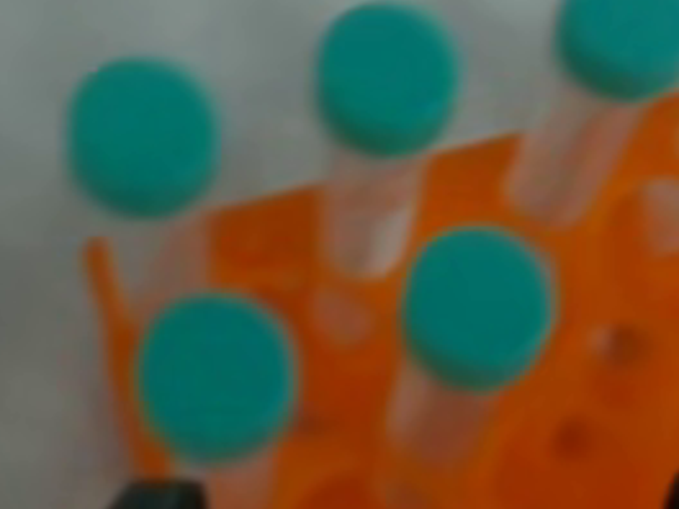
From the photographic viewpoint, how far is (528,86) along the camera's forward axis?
338mm

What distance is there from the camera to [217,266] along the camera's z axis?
0.875 ft

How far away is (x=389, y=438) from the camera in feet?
0.821

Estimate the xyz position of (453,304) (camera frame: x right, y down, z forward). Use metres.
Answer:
(0.015, 0.007, 0.204)

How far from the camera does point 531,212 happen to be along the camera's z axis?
269 millimetres

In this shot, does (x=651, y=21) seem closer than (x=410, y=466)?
Yes

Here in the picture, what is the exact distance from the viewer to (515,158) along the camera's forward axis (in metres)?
0.270

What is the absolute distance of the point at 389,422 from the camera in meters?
0.249

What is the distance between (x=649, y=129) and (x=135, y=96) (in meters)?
0.106

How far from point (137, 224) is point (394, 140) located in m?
0.037

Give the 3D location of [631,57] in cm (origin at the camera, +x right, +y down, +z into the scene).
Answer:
(4.1, -2.8, 21.7)

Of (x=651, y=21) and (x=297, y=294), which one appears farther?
(x=297, y=294)

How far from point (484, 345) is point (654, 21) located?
5.4 cm

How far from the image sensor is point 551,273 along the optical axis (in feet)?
0.879

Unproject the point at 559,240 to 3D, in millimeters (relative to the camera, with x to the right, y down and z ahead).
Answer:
(38, -2, 271)

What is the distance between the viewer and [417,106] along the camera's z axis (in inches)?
8.27

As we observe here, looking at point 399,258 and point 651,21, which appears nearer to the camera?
point 651,21

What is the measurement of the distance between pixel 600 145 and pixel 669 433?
0.052 meters

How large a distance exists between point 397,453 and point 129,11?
13.1 centimetres

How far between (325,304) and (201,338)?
0.069m

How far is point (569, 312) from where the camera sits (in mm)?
266
